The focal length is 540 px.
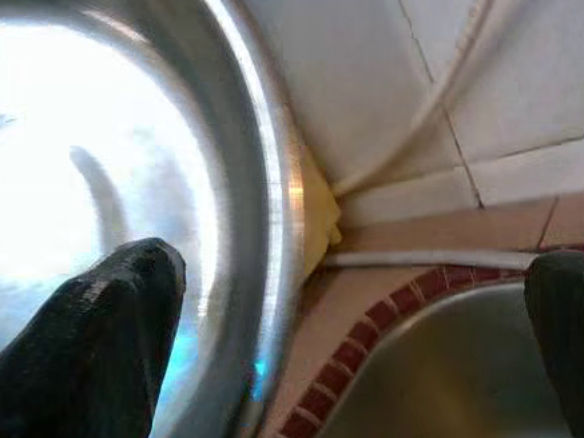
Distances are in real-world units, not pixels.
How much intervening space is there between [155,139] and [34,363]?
8.0 cm

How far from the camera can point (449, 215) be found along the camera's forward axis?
0.409 meters

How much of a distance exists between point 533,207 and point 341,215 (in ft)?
0.556

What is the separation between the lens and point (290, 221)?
0.100m

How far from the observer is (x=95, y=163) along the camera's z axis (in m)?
0.137

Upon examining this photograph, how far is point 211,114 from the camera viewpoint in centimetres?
12.4

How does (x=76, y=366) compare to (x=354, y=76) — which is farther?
(x=354, y=76)

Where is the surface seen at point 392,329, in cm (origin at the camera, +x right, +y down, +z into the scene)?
(6.4, 7.0, 33.5)

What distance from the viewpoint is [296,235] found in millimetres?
100

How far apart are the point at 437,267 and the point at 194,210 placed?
0.253 meters

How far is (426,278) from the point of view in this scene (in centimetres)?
34.7

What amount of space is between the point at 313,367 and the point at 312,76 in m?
0.226

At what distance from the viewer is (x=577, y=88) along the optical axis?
0.319m

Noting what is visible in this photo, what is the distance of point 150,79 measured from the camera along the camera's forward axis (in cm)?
13.3

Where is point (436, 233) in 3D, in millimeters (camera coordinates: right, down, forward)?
(108, 10, 393)

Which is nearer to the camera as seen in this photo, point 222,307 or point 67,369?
point 67,369

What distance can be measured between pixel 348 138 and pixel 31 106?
1.034ft

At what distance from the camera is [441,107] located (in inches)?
14.73

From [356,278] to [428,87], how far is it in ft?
0.478

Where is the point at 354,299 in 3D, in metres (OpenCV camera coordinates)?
(0.044, 0.056, 0.370)

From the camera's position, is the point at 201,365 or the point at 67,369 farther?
the point at 201,365

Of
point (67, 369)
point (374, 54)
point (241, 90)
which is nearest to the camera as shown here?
point (67, 369)

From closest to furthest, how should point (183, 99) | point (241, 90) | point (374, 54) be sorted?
1. point (241, 90)
2. point (183, 99)
3. point (374, 54)
